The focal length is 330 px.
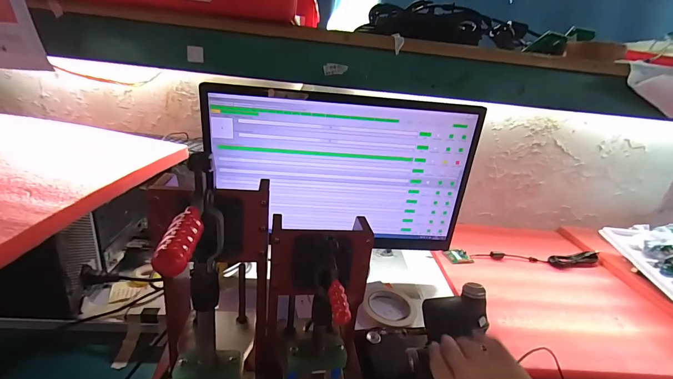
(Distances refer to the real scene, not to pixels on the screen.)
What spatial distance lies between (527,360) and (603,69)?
443 millimetres

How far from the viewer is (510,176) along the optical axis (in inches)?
35.40

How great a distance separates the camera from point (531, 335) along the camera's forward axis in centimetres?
56.4

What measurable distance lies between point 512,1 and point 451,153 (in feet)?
1.304

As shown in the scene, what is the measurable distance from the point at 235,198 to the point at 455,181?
0.469 meters

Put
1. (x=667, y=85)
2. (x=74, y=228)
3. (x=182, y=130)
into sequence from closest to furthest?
(x=667, y=85) < (x=74, y=228) < (x=182, y=130)

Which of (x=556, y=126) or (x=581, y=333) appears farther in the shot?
(x=556, y=126)

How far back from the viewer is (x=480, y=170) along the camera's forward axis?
0.893 m

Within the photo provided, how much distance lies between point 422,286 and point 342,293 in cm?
46.8

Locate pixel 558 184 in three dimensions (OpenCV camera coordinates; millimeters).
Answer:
(628, -15, 919)

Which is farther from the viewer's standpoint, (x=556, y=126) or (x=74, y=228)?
(x=556, y=126)

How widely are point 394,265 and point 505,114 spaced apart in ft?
1.581

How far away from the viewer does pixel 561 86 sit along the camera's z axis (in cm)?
44.2

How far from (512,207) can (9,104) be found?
134.5 centimetres

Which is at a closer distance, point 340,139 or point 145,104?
point 340,139

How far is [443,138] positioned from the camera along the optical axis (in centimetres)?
59.8

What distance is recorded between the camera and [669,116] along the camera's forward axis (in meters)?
0.428

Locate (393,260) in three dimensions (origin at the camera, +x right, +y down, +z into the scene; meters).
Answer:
(0.132, 0.164, 0.755)

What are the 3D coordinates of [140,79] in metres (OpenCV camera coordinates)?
(-0.437, -0.244, 0.725)

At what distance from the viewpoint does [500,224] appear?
94.5 centimetres

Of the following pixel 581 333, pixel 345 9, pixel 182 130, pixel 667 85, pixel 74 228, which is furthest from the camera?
pixel 182 130

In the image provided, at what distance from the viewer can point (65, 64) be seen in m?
0.659

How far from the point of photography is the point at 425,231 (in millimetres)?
679
